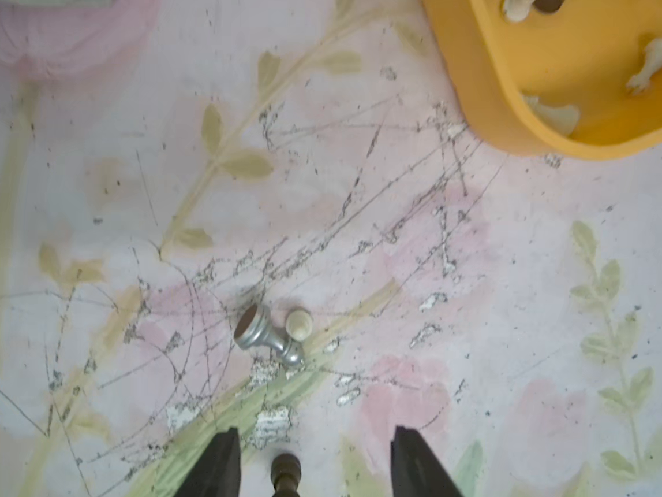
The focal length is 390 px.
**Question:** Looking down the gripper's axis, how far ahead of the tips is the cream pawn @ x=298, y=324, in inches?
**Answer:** approximately 4.5 in

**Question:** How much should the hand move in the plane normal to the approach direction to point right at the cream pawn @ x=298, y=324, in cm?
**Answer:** 1.1 cm left / 5.6 cm down

